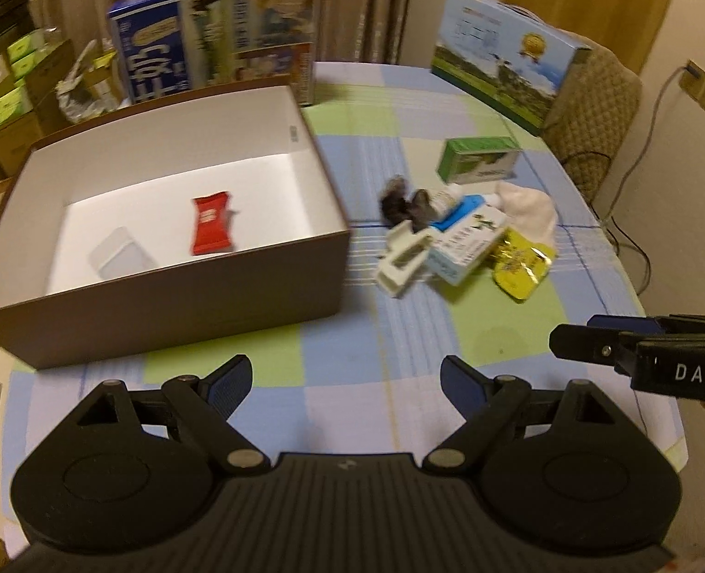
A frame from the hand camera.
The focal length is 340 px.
depth of the brown box located at x=180, y=298 (centimetres): 21.8
viewer distance to the red candy wrapper located at x=211, y=224 (centimetres): 32.8
farther of pixel x=507, y=195 and pixel x=69, y=287: pixel x=507, y=195
camera-to-white clip located at x=404, y=263 distance (centimetres): 33.0
farther from viewpoint pixel x=294, y=447 vs pixel x=260, y=109: pixel x=260, y=109
the large blue milk carton box located at x=217, y=44 distance from lens (centimetres): 33.8
estimated depth of pixel x=170, y=377 (centimetres): 26.5
